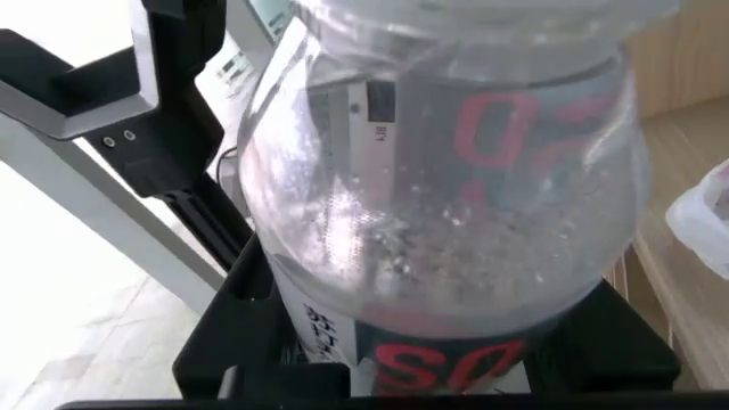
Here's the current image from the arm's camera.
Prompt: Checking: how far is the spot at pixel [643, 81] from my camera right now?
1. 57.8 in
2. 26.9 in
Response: 2.

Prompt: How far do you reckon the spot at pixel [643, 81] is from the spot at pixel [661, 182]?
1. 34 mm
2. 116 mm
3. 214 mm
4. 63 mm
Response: 3.

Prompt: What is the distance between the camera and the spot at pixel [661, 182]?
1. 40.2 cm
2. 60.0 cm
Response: 2.

